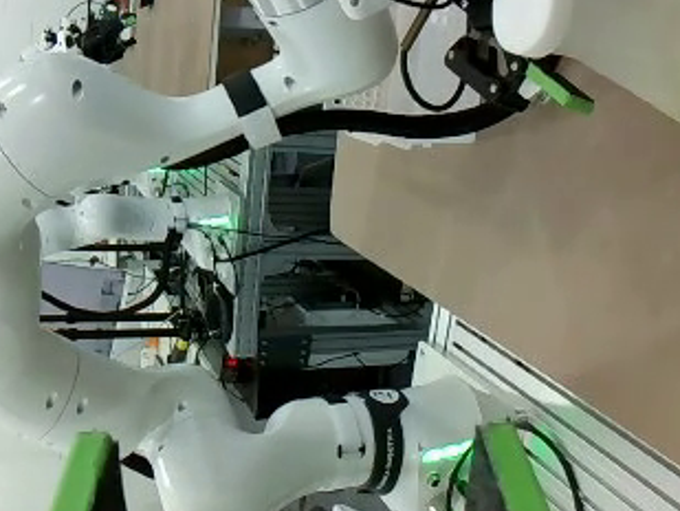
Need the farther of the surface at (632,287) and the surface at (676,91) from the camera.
surface at (632,287)
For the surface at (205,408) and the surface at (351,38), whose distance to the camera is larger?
surface at (205,408)
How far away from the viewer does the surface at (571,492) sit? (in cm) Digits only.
79.0
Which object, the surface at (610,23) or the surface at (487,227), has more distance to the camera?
surface at (487,227)
